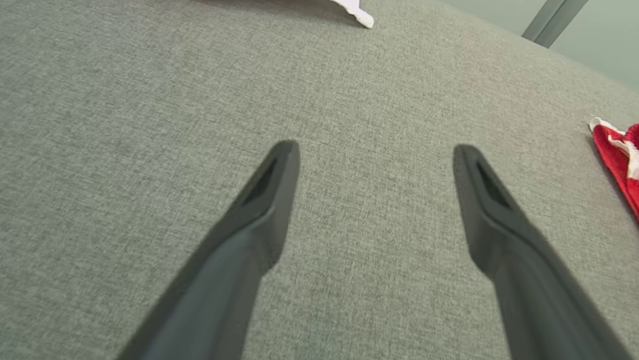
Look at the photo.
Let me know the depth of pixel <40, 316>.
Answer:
Estimated at 138 mm.
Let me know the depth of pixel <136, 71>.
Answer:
Estimated at 202 mm.
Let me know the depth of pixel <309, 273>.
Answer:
Estimated at 167 mm.
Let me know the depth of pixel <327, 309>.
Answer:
Estimated at 161 mm.
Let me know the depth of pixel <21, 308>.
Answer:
Estimated at 138 mm.
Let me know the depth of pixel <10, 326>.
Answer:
Estimated at 135 mm.
